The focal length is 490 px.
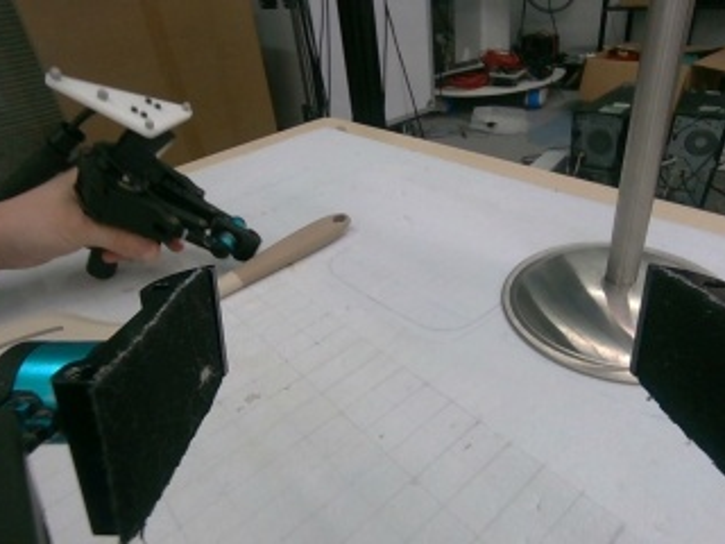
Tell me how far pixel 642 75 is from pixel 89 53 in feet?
5.86

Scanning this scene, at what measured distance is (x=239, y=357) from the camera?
32.3cm

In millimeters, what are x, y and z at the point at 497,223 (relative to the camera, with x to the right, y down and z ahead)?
(118, -43, 428)

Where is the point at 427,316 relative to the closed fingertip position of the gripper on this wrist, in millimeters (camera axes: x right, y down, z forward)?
(32, 24, 222)

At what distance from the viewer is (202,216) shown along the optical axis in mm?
403

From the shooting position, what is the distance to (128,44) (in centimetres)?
163.9

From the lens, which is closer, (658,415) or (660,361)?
(660,361)

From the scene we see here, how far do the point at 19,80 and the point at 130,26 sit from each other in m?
0.94

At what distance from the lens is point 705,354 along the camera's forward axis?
7.6cm

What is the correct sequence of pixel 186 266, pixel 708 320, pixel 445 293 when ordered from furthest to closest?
pixel 186 266, pixel 445 293, pixel 708 320

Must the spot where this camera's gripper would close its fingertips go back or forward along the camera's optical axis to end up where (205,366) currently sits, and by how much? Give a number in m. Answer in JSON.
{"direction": "back", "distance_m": 0.026}

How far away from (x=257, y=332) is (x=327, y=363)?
64 mm

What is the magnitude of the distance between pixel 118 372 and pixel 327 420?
21.8cm

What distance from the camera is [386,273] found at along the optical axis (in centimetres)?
38.4

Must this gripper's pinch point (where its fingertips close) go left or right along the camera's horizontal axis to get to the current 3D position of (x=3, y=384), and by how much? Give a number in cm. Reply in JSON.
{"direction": "left", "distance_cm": 6.0}

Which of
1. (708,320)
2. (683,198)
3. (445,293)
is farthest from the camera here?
(683,198)

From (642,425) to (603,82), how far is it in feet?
8.51

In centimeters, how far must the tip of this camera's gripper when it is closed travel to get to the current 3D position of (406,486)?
15.1

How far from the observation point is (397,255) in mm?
406

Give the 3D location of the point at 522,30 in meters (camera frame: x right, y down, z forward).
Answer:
(1.081, -1.630, 3.280)

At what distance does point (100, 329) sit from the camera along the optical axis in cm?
36.9

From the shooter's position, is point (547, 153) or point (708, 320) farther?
point (547, 153)

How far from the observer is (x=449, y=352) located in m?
0.30

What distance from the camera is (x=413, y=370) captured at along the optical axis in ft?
0.96

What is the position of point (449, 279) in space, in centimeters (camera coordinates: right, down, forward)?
(6.5, 0.6, 36.7)

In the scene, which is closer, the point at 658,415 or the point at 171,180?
the point at 658,415

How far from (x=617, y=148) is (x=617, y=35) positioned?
1.92 metres
